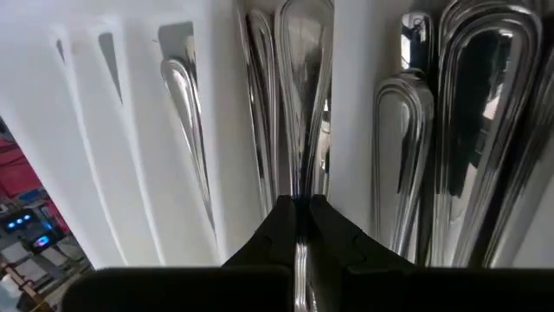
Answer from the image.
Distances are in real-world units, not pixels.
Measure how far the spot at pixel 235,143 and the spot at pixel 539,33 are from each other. about 4.3 in
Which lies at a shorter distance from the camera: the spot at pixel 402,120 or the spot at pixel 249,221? the spot at pixel 402,120
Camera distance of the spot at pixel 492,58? about 3.1 in
